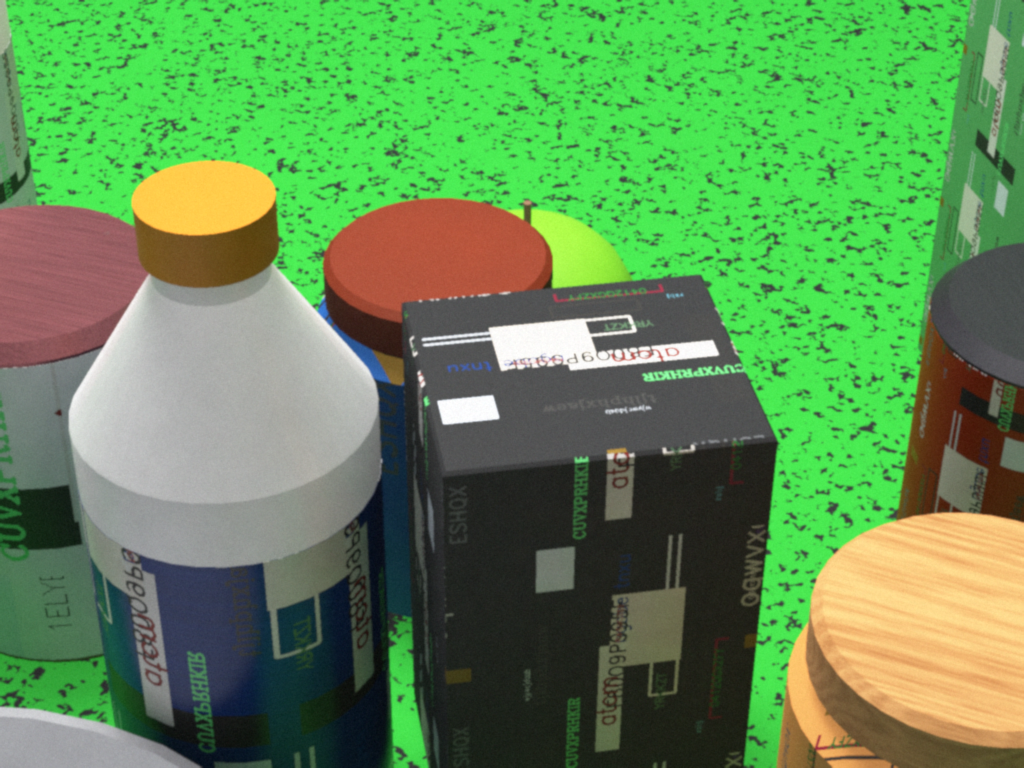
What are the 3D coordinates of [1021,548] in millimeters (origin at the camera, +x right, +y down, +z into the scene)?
(98, 32, 388)

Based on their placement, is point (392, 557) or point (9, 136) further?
point (9, 136)

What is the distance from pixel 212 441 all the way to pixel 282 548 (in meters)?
0.030

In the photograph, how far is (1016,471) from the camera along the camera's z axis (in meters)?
0.492

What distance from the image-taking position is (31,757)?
1.569 feet

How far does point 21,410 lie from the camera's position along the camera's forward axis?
0.512m

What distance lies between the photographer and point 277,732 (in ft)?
1.551

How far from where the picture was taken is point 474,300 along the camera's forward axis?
482 millimetres

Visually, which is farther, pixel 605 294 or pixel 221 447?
pixel 605 294

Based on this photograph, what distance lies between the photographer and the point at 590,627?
0.463 metres

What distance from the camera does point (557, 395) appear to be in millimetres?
452

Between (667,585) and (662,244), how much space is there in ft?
1.000

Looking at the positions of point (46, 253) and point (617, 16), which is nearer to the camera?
point (46, 253)

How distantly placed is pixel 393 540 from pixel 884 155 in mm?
329

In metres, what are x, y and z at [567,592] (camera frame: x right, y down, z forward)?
(0.012, 0.047, 0.455)

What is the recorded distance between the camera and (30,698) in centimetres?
55.8

